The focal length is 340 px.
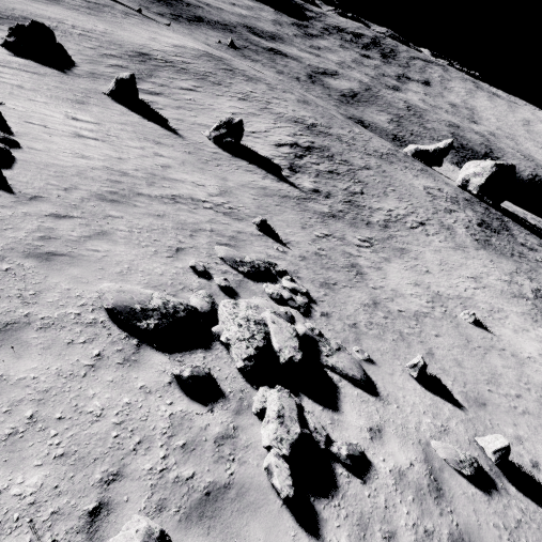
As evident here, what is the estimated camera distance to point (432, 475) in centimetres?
707

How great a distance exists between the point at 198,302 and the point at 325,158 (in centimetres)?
2876

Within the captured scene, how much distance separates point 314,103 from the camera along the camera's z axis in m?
61.9

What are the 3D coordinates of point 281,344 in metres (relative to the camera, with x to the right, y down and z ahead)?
(0.22, 1.60, 7.78)

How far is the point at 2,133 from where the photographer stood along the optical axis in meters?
12.2

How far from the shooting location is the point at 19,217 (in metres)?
7.95

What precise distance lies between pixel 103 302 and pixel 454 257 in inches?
1005

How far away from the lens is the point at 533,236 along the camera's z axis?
46658 millimetres

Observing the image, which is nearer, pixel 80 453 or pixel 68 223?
pixel 80 453

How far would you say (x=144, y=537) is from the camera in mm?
3852

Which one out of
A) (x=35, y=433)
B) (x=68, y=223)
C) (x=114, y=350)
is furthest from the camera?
(x=68, y=223)

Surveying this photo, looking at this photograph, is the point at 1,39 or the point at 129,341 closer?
the point at 129,341

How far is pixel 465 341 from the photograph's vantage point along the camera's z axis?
14.7 metres

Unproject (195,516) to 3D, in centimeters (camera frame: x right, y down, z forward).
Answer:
(-96, 303, 449)

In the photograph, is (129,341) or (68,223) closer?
(129,341)

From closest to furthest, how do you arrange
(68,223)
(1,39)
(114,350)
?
1. (114,350)
2. (68,223)
3. (1,39)

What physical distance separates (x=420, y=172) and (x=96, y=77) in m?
40.1

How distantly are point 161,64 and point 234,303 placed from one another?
4053 cm

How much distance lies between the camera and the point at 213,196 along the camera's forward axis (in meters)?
16.3

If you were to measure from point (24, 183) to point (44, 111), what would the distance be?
1046 centimetres

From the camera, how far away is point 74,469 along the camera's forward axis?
168 inches

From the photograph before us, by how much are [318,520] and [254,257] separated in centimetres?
831

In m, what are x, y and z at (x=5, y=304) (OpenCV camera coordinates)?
(-4.57, 0.55, 5.75)
